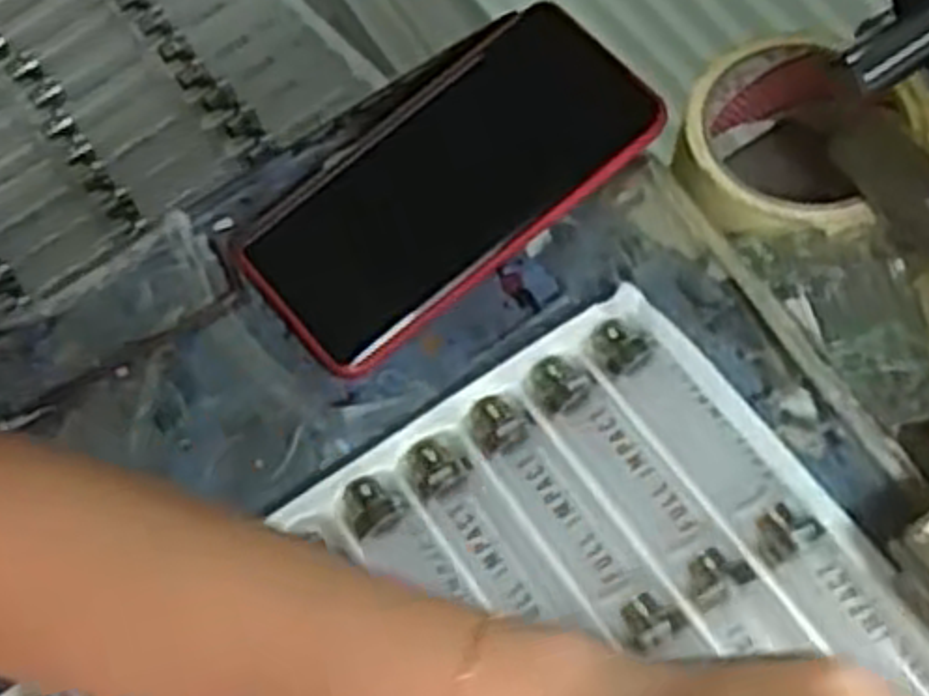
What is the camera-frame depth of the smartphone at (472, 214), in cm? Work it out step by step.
Edges: (281, 321), (612, 52)
Physical size across the line of sight ~ 16.8 cm
Size in the image = sqrt((612 - 281)**2 + (321 - 52)**2) = 427 px
Focal length ~ 1280 px
Distance from the camera = focal length * physical size / size in the image = 1280 * 16.8 / 427 = 50.4 cm
